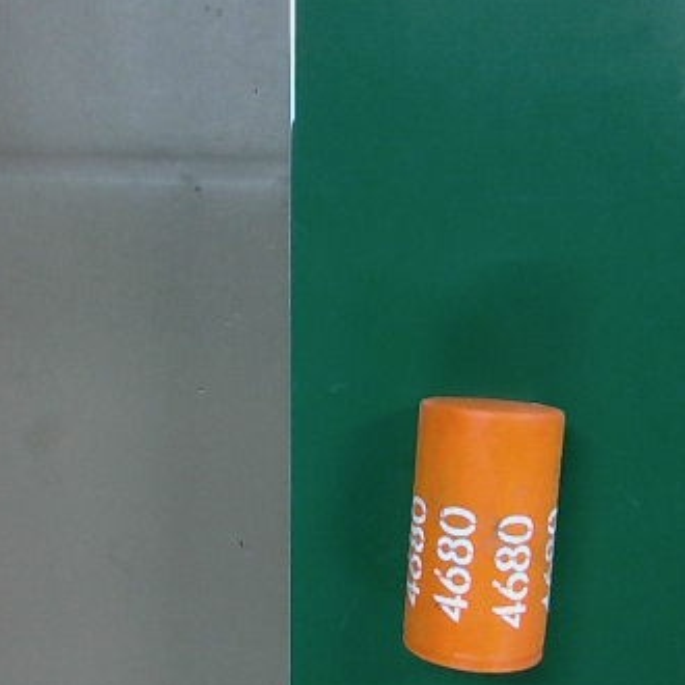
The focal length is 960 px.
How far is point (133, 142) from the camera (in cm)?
38.5
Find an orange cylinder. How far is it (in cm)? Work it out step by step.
Pixel: (490, 453)
Opposite edges: (411, 529), (552, 541)
Size in pixels = sqrt((552 - 411)^2 + (541 - 529)^2) = 142 px
True size: about 4.5 cm
Distance = focal length * true size / size in pixels = 960 * 4.5 / 142 = 30.4 cm
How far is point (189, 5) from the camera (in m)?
0.376
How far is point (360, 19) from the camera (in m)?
0.303
